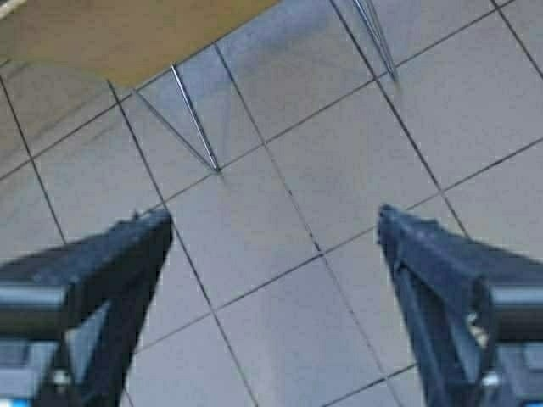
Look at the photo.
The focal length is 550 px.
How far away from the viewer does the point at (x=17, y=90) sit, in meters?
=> 1.397 meters
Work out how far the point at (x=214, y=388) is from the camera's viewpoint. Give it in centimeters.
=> 124.2 centimeters
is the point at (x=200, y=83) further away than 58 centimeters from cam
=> yes
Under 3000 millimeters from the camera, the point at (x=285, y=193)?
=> yes
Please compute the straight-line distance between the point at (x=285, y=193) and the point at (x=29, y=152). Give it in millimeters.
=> 664 millimeters
